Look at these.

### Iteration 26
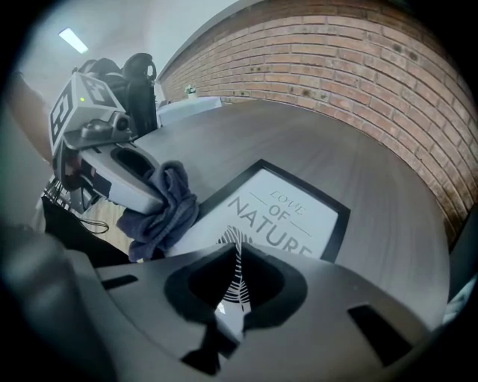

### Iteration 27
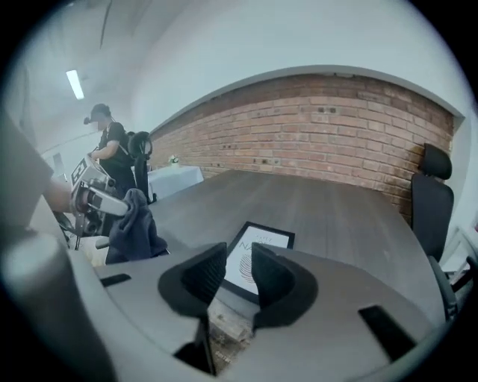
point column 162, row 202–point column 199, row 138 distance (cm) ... 90.2
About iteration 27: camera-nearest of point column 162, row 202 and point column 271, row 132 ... point column 162, row 202
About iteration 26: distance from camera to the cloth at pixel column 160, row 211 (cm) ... 9.8
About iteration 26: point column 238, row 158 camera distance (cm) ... 21.0
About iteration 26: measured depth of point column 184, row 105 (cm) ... 79.3
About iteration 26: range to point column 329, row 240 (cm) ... 10.1
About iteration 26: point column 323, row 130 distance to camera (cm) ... 29.8
